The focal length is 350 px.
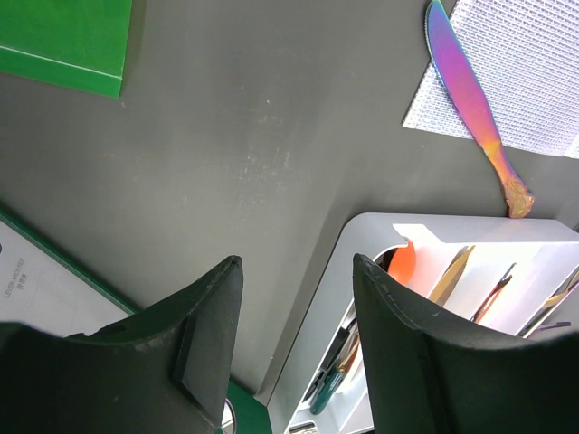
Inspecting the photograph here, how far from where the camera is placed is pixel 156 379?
6.2 cm

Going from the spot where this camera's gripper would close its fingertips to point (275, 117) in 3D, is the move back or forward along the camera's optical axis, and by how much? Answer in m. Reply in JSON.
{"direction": "forward", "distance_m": 0.031}

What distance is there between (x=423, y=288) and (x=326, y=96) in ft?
0.570

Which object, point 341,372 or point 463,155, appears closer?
point 463,155

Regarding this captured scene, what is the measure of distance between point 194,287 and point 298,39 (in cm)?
12.1

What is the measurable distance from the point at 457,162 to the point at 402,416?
209 millimetres

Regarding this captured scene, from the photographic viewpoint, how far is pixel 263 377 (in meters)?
0.320

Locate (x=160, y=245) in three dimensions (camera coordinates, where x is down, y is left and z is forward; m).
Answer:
(0.016, 0.076, 0.199)

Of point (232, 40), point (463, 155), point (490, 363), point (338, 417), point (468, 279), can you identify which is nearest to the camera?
point (490, 363)

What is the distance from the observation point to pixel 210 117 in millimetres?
168

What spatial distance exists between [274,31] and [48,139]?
0.355 feet

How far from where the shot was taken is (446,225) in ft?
0.850

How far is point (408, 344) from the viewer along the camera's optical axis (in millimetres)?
73

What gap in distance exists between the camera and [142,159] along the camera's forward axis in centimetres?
16.8

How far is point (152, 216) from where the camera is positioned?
18.7cm

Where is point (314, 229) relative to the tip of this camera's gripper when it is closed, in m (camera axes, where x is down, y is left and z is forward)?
(-0.011, -0.012, 0.086)

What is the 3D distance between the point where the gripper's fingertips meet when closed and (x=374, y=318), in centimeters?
5.0

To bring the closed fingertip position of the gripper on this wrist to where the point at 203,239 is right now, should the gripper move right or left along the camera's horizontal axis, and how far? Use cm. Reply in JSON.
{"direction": "left", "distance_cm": 5.4}

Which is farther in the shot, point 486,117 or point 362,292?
point 486,117

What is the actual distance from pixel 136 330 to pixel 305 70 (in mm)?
142

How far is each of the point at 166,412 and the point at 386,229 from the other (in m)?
0.184

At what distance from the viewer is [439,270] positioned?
26.4 centimetres

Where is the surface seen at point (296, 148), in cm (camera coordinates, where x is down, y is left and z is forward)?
(-3.8, -0.1, 19.5)

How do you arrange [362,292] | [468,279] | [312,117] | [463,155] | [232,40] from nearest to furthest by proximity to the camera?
[362,292] < [232,40] < [312,117] < [463,155] < [468,279]

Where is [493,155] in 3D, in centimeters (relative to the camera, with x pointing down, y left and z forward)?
(-4.5, -14.4, 25.4)

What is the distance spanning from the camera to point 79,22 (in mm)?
126

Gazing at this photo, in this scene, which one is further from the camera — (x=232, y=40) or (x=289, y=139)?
(x=289, y=139)
